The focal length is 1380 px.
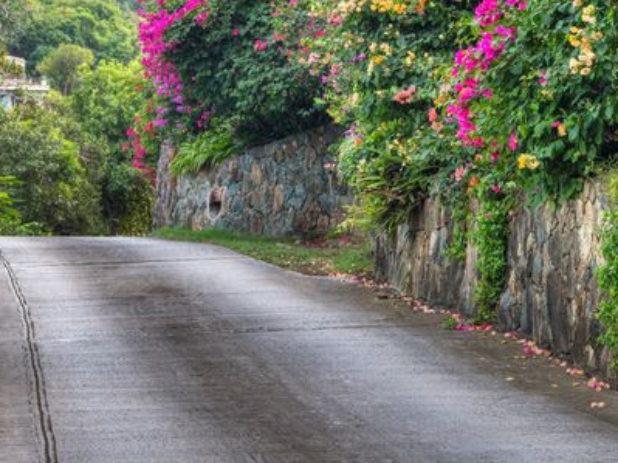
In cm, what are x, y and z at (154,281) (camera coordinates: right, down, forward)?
(-177, 57, 1576)

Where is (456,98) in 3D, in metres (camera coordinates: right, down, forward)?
(1.28, -1.16, 12.19)

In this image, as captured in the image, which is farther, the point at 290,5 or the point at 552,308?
the point at 290,5

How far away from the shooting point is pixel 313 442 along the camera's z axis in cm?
837

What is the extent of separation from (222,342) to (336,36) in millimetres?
5138

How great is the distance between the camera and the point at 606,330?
1019 cm

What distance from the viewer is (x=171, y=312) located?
13.5 m

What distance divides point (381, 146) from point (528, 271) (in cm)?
334

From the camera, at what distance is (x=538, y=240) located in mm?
11663

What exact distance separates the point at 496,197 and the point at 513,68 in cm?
178

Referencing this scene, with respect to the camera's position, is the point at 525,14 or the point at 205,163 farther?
the point at 205,163

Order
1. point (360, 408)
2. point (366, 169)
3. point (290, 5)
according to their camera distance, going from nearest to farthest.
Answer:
1. point (360, 408)
2. point (366, 169)
3. point (290, 5)

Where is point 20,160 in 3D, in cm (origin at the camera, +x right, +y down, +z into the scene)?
(-695, -172, 3310)

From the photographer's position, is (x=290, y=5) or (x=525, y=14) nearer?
(x=525, y=14)

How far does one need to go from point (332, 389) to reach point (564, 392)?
65.1 inches

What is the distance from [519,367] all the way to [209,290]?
500 cm

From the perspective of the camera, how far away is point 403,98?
566 inches

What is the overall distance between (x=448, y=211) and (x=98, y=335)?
12.4ft

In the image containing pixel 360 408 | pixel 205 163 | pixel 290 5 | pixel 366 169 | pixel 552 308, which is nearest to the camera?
pixel 360 408

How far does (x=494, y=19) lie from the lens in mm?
11333

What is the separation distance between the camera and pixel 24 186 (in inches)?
1319

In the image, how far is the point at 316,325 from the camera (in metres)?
12.7

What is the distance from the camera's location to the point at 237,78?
2341cm
